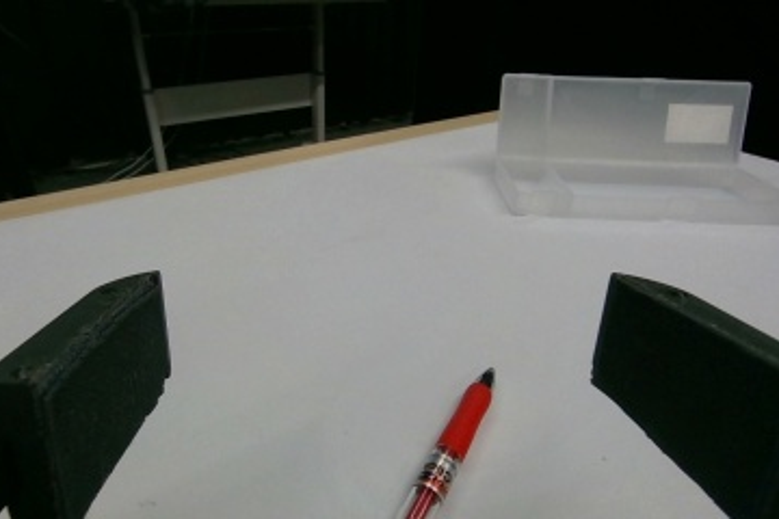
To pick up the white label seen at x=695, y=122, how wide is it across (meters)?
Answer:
0.033
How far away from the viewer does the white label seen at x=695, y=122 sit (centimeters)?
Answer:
40.5
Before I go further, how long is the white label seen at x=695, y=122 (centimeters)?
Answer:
5.0
